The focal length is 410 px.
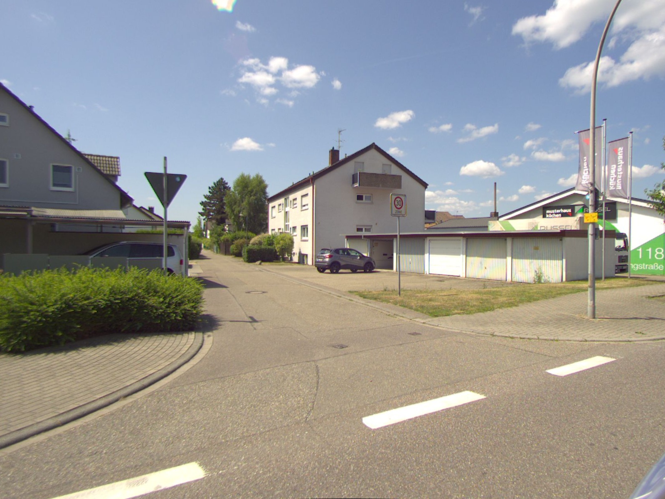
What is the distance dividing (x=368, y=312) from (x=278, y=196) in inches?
1583

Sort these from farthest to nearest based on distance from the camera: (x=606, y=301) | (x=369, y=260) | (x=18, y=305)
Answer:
(x=369, y=260), (x=606, y=301), (x=18, y=305)

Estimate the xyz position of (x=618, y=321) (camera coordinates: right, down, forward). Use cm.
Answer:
(602, 146, 844)

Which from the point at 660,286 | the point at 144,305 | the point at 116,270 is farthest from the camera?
the point at 660,286

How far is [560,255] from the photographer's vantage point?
720 inches

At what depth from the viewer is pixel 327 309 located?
1070 cm

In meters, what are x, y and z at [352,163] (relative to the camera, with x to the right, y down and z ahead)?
(1.80, -7.29, 36.36)

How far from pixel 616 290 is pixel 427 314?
27.2ft

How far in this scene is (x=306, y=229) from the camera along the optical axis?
126 ft

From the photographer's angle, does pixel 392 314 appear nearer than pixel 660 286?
Yes

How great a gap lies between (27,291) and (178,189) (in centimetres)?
342

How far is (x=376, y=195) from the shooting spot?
3725cm

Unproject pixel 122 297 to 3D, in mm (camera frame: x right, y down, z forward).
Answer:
(-3591, 782, 7238)

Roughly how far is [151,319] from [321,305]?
4812 mm

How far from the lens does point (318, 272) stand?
81.4 feet

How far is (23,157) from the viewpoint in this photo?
22.2m

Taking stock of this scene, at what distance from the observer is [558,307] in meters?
10.3

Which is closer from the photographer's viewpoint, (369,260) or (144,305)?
(144,305)

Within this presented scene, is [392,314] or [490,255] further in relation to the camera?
[490,255]

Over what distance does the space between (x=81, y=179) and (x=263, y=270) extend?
37.2 ft

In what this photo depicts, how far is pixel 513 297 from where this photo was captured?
11.9 m

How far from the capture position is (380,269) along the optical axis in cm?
2842

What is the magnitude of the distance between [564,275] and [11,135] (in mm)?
28052
